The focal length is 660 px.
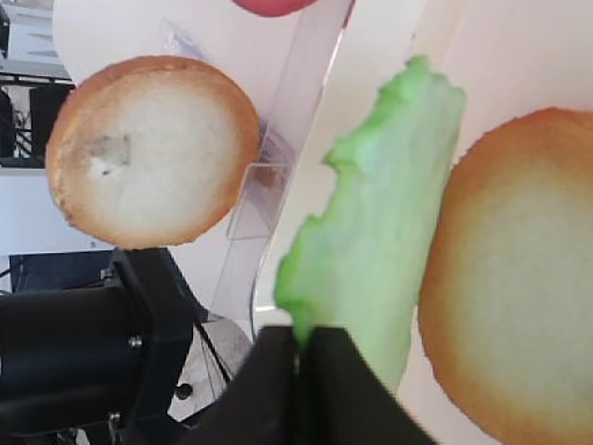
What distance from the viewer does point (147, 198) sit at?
1.003 ft

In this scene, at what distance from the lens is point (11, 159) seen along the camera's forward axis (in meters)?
1.012

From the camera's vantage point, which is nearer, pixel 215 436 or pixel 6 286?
pixel 215 436

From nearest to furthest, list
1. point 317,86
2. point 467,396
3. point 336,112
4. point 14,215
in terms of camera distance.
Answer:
point 467,396 < point 336,112 < point 317,86 < point 14,215

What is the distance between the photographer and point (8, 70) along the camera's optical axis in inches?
45.64

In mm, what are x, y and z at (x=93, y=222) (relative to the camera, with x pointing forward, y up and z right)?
(298, 0, -91)

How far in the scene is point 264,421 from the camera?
0.084 meters

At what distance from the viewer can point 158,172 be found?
301 mm

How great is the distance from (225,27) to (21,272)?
82.5 centimetres

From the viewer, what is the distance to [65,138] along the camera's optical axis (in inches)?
10.79

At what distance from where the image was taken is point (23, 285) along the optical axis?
1.074 metres

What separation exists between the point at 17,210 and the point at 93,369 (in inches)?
21.98

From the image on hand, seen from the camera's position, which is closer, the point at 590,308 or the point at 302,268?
the point at 302,268

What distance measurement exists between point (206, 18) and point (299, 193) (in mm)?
162

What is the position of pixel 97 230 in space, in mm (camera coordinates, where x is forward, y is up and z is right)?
(301, -4, -90)

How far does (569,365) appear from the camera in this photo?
0.175 metres

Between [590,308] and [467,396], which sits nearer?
[590,308]

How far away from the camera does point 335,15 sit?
279 mm

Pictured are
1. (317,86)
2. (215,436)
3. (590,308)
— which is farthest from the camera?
(317,86)

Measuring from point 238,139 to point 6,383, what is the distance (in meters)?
0.227

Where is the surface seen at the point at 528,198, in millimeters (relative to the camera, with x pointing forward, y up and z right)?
(185, 7, 65)

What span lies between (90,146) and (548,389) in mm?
199
